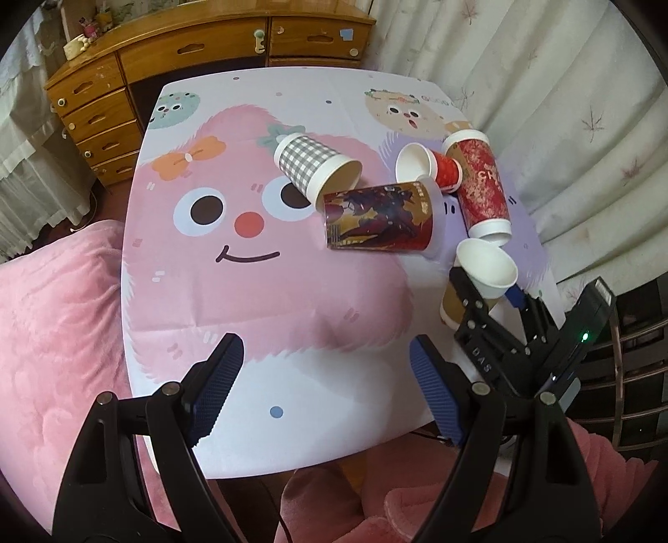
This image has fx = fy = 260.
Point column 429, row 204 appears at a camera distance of 0.261 m.
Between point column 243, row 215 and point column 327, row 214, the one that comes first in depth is point column 327, row 214.
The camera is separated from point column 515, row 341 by 0.173 m.
